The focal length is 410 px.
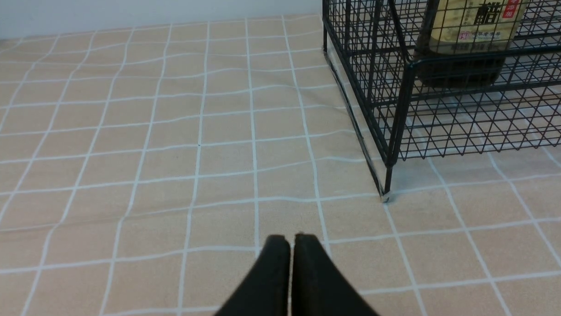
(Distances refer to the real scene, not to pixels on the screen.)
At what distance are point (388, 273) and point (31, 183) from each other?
0.288 metres

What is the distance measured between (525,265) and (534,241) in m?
0.023

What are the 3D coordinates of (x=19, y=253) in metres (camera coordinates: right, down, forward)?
(-0.181, 0.066, 0.289)

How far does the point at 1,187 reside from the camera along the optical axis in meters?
0.338

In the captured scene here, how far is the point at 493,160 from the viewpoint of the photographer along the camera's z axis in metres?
0.346

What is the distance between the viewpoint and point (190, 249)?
289 millimetres

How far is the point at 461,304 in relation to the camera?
25.2 cm

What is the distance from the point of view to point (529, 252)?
278 mm

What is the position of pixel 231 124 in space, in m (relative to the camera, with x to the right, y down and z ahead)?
(-0.047, -0.032, 0.393)

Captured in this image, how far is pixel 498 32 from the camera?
318 mm

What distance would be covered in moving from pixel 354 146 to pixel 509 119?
140mm

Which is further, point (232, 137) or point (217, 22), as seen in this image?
point (217, 22)

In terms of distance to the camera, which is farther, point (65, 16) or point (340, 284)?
point (65, 16)

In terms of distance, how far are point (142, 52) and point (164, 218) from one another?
0.888ft

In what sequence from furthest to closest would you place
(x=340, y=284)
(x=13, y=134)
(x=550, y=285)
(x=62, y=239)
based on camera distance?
(x=13, y=134), (x=62, y=239), (x=550, y=285), (x=340, y=284)

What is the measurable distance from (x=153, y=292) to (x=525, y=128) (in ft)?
1.110

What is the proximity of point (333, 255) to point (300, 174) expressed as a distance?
82 millimetres

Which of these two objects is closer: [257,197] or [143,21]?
[257,197]

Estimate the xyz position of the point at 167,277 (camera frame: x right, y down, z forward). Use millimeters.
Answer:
(-74, 78, 272)

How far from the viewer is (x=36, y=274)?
10.84 inches

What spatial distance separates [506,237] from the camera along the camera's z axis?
288 millimetres

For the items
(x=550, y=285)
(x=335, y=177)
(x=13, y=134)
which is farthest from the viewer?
(x=13, y=134)

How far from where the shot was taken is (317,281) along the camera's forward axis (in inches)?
3.46
